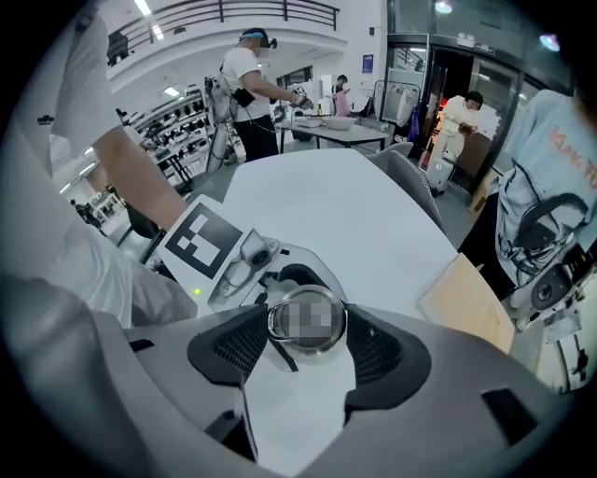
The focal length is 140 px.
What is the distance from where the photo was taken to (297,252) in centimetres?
16.1

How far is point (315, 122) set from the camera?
3.562 feet

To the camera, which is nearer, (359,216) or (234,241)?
(234,241)

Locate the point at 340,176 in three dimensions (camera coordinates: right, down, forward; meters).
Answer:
(0.121, -0.211, 0.455)

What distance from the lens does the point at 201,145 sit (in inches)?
80.99

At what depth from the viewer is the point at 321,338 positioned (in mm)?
82

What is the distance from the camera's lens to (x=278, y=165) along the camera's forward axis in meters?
0.535

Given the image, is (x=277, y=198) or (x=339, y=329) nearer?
(x=339, y=329)

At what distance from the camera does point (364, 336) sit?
66 mm

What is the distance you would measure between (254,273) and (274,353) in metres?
0.086

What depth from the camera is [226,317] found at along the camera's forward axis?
6.5 centimetres

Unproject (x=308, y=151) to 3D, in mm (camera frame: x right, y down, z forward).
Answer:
(17, -422, 625)

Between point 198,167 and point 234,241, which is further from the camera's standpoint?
point 198,167

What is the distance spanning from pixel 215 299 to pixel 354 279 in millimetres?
208

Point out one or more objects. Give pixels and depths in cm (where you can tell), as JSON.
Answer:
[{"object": "book", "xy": [465, 302]}, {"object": "lid", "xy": [307, 321], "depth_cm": 8.8}]

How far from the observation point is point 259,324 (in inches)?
3.12

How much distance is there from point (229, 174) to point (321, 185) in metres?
2.596
